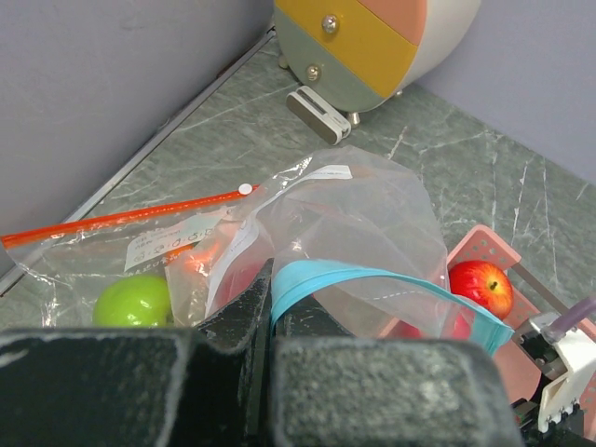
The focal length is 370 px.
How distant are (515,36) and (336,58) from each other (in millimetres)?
287

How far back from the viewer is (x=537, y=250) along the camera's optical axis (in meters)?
0.555

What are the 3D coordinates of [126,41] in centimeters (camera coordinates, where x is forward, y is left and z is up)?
(37.0, 17.5, 18.9)

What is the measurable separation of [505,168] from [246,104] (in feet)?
1.475

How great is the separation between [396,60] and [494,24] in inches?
9.19

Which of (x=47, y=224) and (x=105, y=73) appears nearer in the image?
(x=105, y=73)

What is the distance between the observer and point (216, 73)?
58.4 centimetres

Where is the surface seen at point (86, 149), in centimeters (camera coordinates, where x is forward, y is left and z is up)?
(39.9, 23.3, 8.4)

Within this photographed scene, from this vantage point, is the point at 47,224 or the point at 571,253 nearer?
the point at 47,224

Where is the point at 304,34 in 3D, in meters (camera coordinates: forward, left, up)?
(0.509, -0.011, 0.268)

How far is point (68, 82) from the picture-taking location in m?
0.331

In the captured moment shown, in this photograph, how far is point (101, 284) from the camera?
1.247ft

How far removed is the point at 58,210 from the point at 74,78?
155mm

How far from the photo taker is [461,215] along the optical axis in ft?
1.799

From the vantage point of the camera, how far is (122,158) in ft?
1.538

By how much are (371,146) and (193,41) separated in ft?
0.965

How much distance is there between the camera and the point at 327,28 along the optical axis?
462 mm

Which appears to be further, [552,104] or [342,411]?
[552,104]

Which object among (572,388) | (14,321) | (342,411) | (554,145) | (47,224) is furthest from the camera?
(554,145)

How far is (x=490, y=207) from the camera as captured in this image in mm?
572

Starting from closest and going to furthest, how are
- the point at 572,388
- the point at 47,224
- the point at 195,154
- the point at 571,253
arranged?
the point at 572,388
the point at 47,224
the point at 195,154
the point at 571,253

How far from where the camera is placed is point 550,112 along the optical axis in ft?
1.986

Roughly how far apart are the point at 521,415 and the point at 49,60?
0.463 meters
